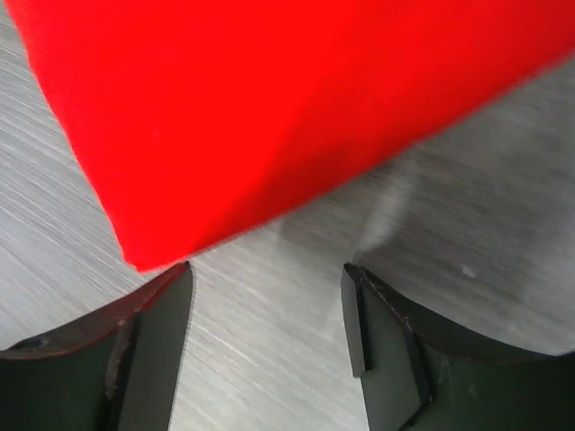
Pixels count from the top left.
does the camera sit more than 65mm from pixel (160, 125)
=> yes
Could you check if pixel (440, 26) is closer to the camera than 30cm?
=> yes
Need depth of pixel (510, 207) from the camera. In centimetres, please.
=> It's about 12cm away.
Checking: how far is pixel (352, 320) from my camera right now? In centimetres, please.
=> Around 14cm.
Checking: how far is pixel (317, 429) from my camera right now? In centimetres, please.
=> The camera is 18cm from pixel (317, 429).
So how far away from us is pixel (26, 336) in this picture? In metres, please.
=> 0.31m, roughly.
